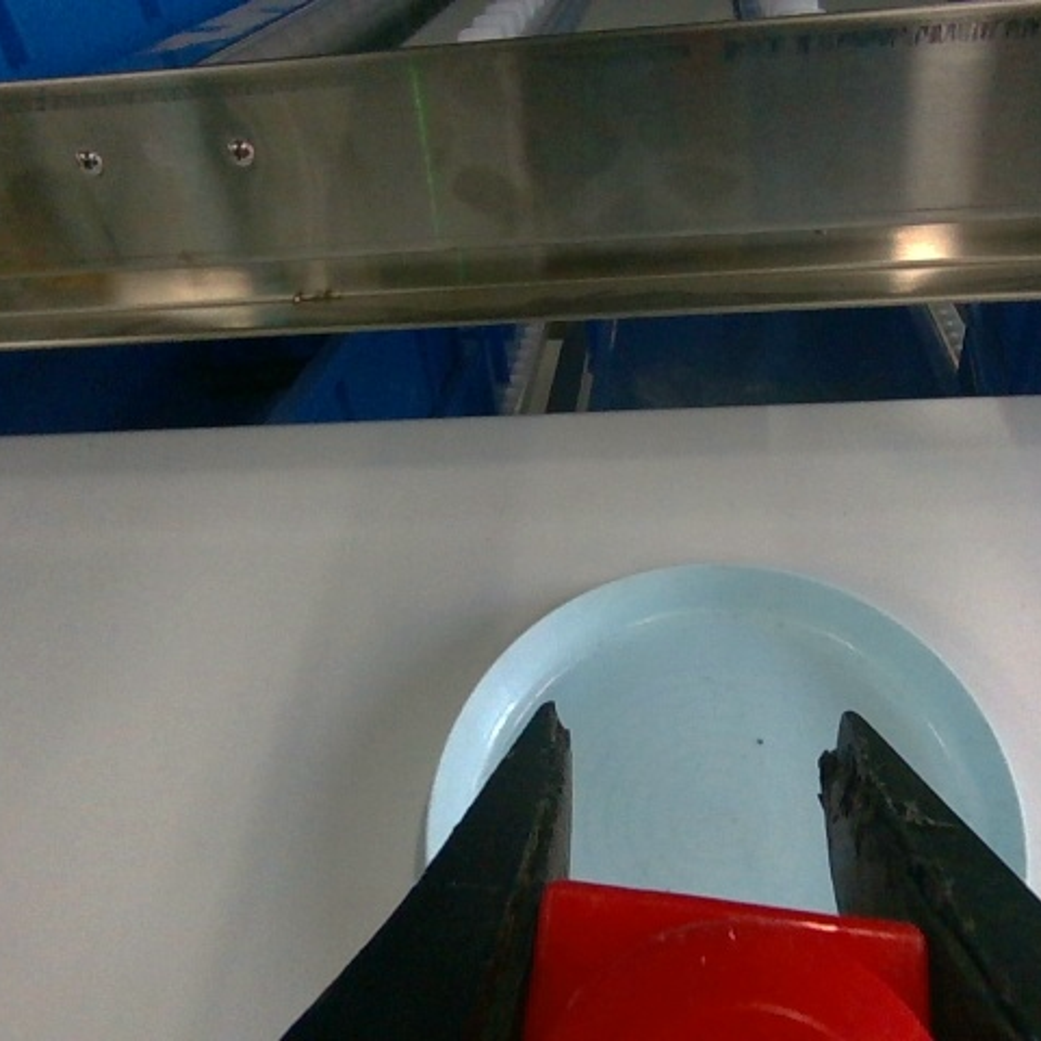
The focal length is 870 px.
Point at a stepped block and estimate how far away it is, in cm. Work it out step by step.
Location: (731, 979)
Endpoints: (536, 960), (924, 960)
Size in pixels = 924 - 536 = 388 px
Physical size ≈ 3.1 cm
Depth = focal length * physical size / size in pixels = 870 * 3.1 / 388 = 7.0 cm
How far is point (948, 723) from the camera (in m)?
0.291
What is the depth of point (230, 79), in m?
0.286
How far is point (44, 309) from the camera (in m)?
0.358
